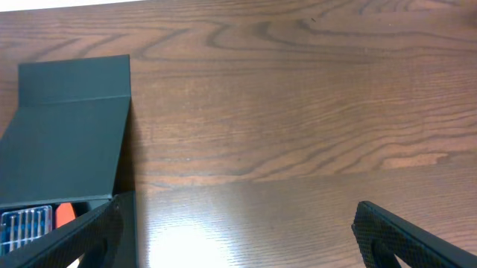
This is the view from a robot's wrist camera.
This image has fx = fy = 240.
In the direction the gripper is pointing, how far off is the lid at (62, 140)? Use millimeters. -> 272mm
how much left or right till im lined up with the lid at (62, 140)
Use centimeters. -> left by 28.2cm
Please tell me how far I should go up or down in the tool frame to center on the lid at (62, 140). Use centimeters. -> down by 10.0cm
